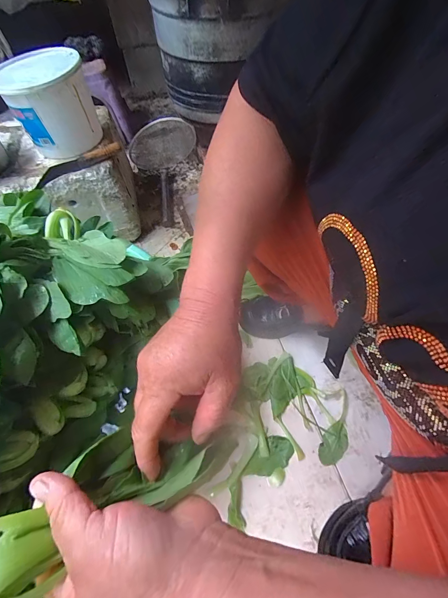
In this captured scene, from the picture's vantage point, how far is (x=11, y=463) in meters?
0.354

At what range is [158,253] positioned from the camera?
2.774 feet

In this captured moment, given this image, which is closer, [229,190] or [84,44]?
[229,190]

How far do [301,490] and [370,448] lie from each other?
0.150 m

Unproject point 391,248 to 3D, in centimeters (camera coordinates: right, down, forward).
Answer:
(10.0, -3.2, 17.9)

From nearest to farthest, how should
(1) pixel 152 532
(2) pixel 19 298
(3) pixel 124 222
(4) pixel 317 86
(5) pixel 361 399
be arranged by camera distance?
(1) pixel 152 532 → (4) pixel 317 86 → (2) pixel 19 298 → (5) pixel 361 399 → (3) pixel 124 222

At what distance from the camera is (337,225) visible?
0.211 m

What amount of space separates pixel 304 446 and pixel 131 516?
1.590 ft

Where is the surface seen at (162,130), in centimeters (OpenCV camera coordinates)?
(-24.2, -66.5, 111.7)

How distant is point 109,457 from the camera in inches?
9.09

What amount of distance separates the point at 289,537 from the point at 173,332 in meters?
0.483

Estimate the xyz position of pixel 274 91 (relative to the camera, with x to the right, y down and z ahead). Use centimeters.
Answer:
(4.1, -16.9, 23.0)

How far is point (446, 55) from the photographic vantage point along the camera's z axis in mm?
136

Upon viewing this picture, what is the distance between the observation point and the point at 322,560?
0.576ft

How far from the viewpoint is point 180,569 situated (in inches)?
6.33

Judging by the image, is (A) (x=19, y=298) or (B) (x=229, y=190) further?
(A) (x=19, y=298)

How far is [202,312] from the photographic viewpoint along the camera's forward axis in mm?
242

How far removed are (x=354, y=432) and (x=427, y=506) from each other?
368 millimetres

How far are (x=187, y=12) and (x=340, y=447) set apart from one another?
3.096 feet

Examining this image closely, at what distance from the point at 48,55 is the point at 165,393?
0.805 m

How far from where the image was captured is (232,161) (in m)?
0.256

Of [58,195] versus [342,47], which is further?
[58,195]

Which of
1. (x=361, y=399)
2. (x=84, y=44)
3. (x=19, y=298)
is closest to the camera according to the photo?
(x=19, y=298)
